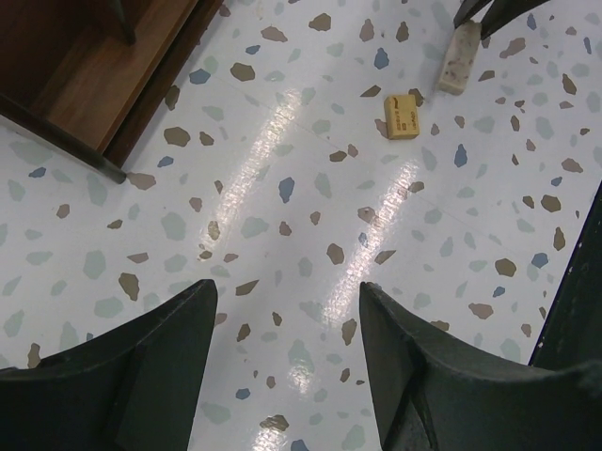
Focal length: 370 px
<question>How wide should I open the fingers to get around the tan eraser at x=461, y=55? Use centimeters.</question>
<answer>2.1 cm.</answer>
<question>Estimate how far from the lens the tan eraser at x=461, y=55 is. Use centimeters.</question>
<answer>27.3 cm.</answer>
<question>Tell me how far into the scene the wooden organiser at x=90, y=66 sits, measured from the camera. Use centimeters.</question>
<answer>21.8 cm.</answer>
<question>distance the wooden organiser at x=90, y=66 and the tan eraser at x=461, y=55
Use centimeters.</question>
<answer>25.4 cm.</answer>
